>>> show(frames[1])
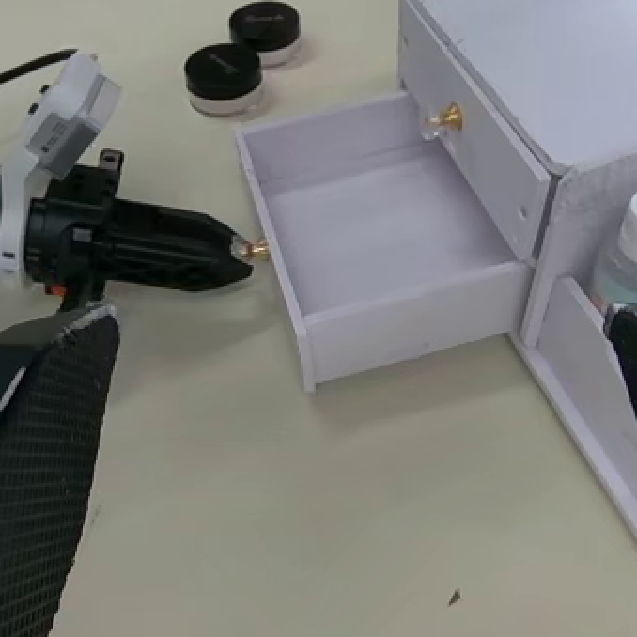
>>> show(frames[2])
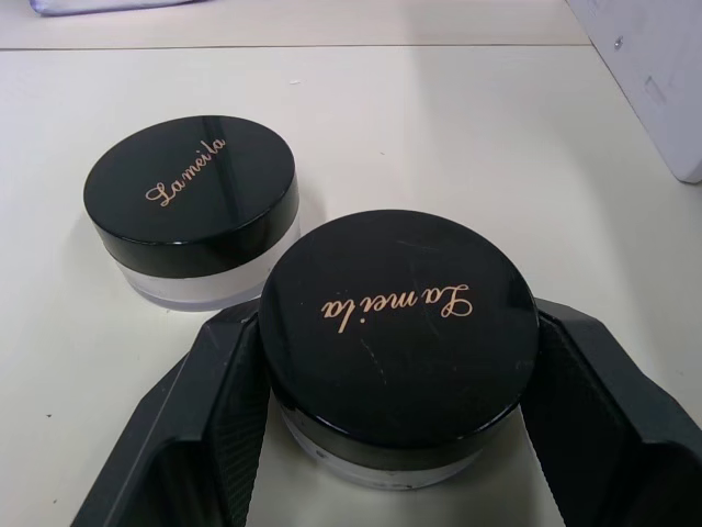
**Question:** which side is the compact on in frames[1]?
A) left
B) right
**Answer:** A

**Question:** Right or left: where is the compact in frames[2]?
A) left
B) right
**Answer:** A

